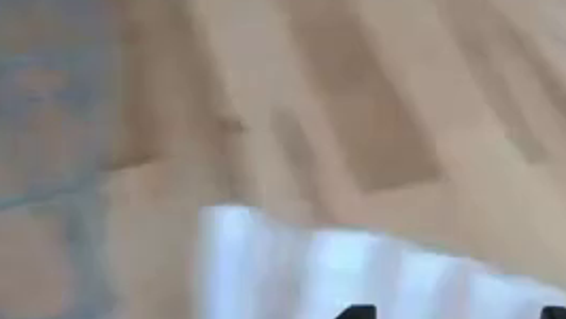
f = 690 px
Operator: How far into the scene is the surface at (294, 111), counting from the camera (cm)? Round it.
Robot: Roughly 38 cm.
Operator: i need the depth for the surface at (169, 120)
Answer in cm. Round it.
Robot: Estimated at 39 cm.
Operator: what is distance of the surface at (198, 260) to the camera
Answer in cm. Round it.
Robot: 31 cm from the camera.
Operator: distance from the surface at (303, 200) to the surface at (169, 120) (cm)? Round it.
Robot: Roughly 10 cm.
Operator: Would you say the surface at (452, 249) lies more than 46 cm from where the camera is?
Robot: no
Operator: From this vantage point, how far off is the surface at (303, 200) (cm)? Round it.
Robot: Maybe 33 cm.
